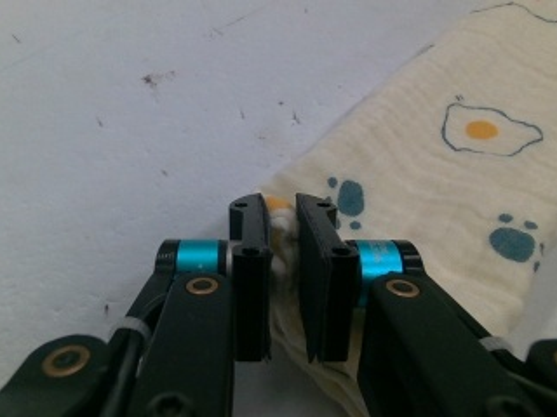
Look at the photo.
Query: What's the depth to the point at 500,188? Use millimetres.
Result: 106 mm
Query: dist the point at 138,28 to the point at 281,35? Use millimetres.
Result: 63 mm
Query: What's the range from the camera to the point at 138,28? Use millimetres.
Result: 158 mm
